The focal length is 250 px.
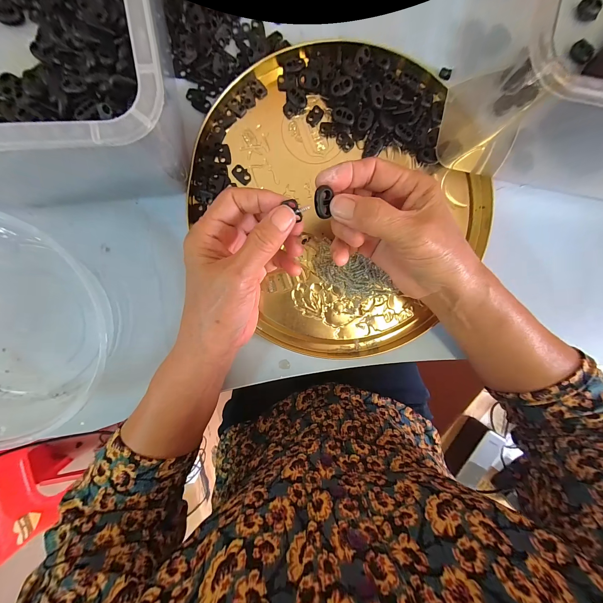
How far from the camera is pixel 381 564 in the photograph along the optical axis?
0.168m

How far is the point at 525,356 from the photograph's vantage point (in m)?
0.223

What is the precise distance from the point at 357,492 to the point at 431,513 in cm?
5.7

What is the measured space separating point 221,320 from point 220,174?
15.7 cm

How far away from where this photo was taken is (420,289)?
20.9 cm

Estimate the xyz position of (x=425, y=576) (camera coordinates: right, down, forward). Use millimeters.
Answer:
(77, 170, 157)

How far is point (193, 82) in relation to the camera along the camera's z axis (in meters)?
0.244

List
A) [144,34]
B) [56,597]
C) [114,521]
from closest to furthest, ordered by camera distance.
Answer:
[144,34] < [56,597] < [114,521]

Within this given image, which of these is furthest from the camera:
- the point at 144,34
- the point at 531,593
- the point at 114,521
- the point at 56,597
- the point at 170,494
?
the point at 170,494

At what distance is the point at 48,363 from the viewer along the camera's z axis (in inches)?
9.69

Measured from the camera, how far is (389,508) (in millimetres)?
207

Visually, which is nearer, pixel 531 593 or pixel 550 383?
pixel 531 593

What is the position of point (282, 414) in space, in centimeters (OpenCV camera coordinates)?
(-2.7, 16.0, 36.1)

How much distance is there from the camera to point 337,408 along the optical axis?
332mm

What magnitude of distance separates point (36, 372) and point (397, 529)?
348mm

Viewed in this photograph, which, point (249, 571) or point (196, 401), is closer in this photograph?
point (249, 571)

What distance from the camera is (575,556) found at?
0.526 ft

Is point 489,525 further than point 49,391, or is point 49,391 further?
point 49,391

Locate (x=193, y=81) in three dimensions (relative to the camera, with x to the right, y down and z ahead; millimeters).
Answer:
(-104, -211, 244)

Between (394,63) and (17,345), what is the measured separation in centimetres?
45.8

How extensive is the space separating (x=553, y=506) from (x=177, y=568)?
0.300 metres

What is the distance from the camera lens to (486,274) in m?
0.197

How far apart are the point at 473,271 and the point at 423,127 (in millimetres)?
163
